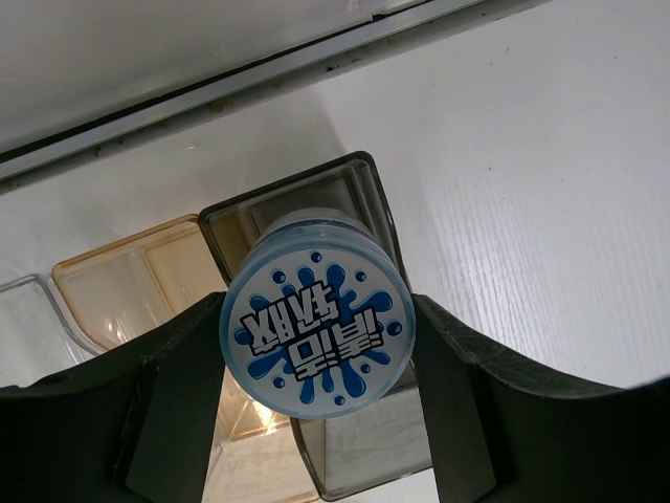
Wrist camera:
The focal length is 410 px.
Estimate how far the surface at (338, 486) lies from the surface at (61, 258) in the physical scene. Use cm. A rough figure will do. Digits only. -> 22
please estimate depth for the surface at (61, 258)
Use cm. A rough figure will do. Digits only. -> 26
Tell me how far into the scene the surface at (447, 319) sits, measured from the camera. Use cm. A rough figure will do. Digits only. -> 11
Next: the surface at (341, 105) or the surface at (107, 447), which is closer to the camera? -> surface at (107, 447)
Give me the range from the camera to the surface at (338, 486). Use cm. A rough figure will do. Digits only. -> 21
Of the surface at (339, 372) and the surface at (459, 278), which is a longer way from the camera? -> surface at (459, 278)
